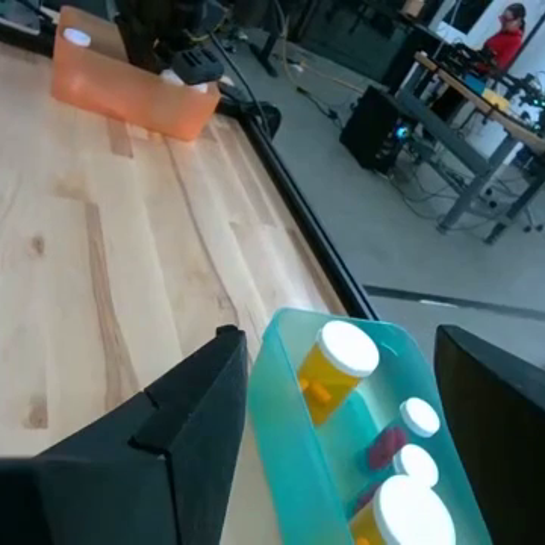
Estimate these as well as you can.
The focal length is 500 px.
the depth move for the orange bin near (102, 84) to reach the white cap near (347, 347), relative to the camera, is closer
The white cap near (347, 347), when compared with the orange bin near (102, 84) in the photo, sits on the right.
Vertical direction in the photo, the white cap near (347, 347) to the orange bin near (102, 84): up.
